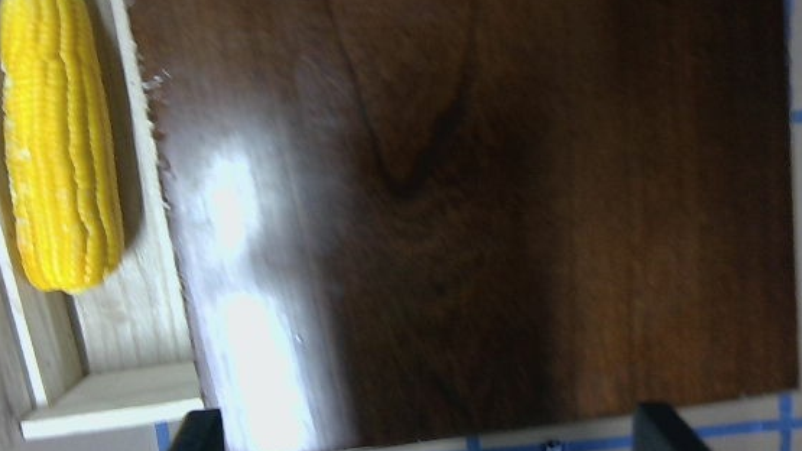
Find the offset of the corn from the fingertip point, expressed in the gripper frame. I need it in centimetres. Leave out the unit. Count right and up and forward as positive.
(-16.3, 6.7, 16.5)
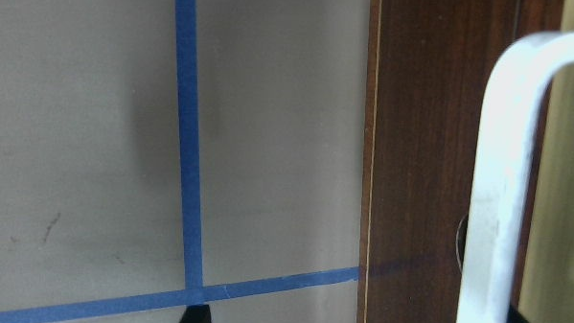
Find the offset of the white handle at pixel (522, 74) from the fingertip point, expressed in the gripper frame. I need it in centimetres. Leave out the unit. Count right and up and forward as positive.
(4.1, 8.2, -4.0)
